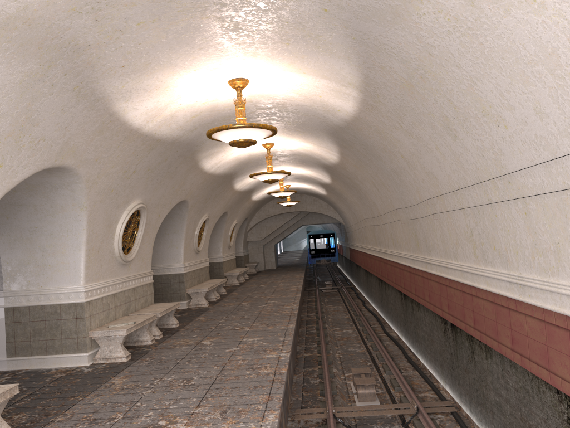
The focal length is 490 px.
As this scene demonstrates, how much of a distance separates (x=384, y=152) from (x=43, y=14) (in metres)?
5.57

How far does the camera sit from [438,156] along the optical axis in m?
6.04

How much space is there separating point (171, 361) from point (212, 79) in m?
4.20

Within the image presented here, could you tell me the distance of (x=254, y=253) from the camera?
2780 centimetres

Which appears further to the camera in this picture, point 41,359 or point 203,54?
point 41,359

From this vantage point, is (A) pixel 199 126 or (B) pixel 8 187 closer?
(B) pixel 8 187

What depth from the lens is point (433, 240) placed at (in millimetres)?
7970

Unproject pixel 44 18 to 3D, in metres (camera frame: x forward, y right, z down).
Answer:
(4.10, -2.00, -1.62)

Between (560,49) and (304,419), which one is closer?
(560,49)

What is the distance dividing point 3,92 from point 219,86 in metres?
3.15

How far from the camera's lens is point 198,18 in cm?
496

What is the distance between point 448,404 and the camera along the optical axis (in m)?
7.45

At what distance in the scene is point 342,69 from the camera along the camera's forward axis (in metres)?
5.87

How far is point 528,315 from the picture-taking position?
185 inches

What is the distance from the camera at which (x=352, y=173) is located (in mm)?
12400

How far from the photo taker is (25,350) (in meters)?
7.68

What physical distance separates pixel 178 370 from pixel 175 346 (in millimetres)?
1691

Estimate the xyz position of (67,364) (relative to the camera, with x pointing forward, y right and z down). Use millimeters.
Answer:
(7636, -3371, 2321)

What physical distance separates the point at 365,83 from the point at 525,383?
3730 mm

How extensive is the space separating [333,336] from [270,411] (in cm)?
927

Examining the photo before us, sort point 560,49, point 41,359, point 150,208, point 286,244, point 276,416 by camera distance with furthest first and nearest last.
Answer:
point 286,244, point 150,208, point 41,359, point 276,416, point 560,49

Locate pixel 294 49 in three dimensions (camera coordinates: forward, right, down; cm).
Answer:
(570, 11, -190)

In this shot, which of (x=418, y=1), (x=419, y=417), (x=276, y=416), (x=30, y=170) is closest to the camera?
(x=418, y=1)
